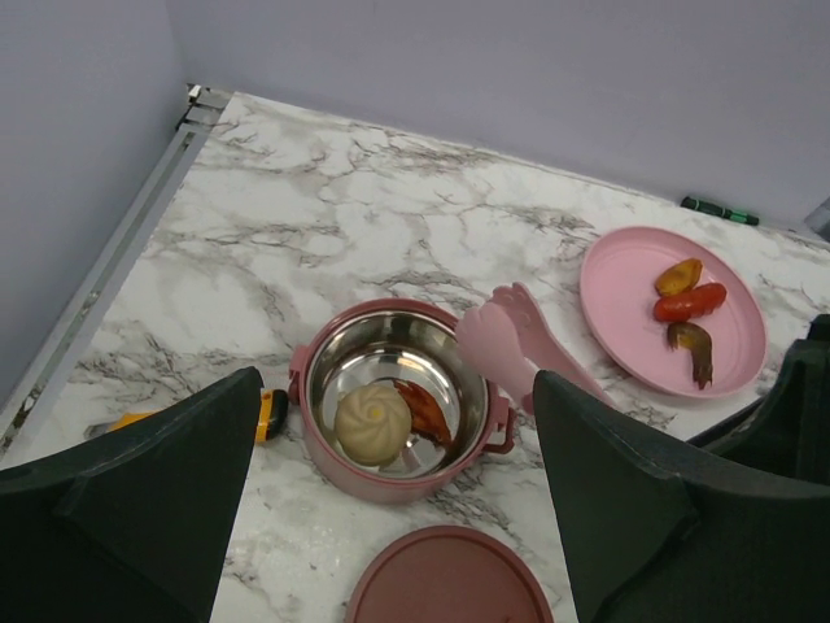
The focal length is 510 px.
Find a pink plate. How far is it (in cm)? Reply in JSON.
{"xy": [624, 265], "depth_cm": 54.9}
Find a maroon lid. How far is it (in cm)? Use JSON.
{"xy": [454, 574], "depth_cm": 36.5}
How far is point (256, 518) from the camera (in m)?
0.365
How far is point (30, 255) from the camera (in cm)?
40.0
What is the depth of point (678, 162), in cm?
59.3
